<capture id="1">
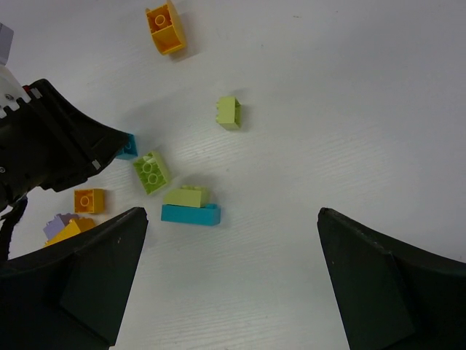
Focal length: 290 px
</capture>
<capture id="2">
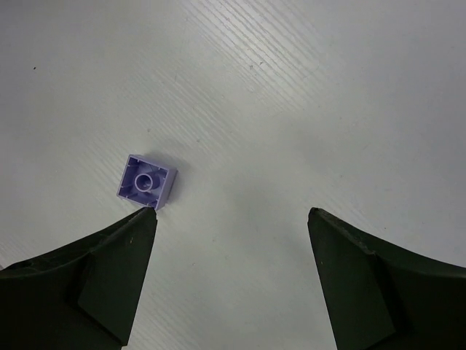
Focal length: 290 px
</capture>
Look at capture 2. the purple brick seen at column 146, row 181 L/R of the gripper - left
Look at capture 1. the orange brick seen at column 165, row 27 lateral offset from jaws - left 8.1 cm
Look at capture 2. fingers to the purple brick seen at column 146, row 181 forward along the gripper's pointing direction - 4.9 cm
